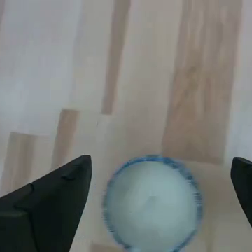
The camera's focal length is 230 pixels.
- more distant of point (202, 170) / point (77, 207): Point (202, 170)
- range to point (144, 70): 0.18 m
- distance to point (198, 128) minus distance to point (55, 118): -0.03 m
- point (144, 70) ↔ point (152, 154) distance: 0.07 m
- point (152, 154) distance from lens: 0.17 m
